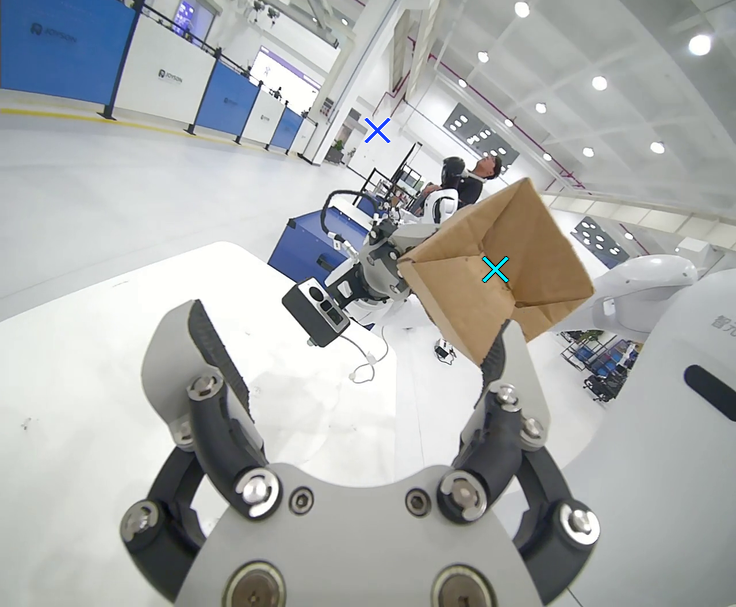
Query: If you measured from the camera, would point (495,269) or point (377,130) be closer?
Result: point (495,269)
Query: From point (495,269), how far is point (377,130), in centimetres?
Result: 741.0 centimetres
